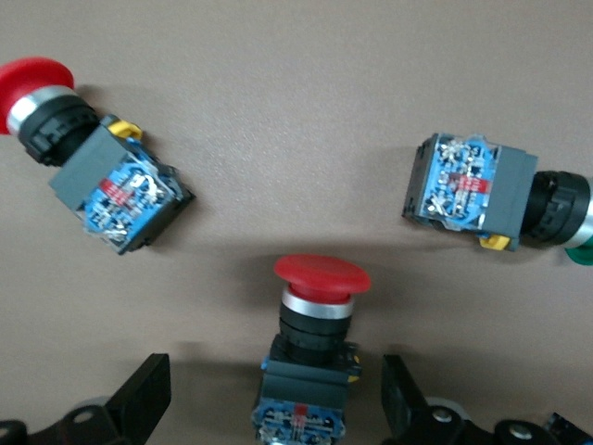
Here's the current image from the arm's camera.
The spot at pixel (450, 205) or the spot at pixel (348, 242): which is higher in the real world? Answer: the spot at pixel (450, 205)
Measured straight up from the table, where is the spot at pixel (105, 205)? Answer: 2.7 cm
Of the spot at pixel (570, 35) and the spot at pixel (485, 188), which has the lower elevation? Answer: the spot at pixel (570, 35)
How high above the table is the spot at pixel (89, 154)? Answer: 2.8 cm
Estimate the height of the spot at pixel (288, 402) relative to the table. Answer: 2.7 cm
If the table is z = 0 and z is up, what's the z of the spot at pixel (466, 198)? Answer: 2.8 cm
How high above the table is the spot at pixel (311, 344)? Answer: 2.7 cm
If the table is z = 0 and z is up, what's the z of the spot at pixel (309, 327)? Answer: 2.9 cm
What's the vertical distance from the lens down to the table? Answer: 16.2 cm
